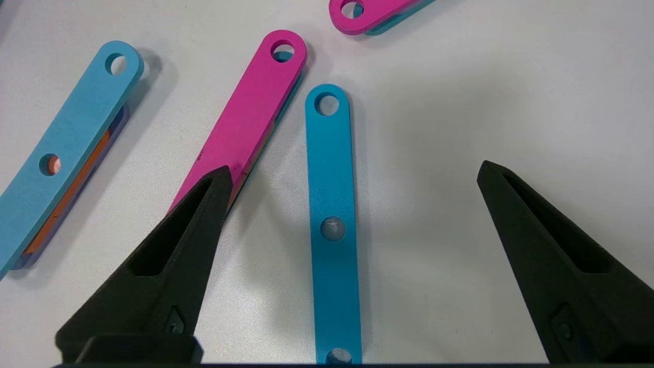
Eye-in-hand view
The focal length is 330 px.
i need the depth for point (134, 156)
14.6 centimetres.
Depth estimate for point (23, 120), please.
15.1 centimetres.
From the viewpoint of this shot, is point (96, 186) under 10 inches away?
Yes.
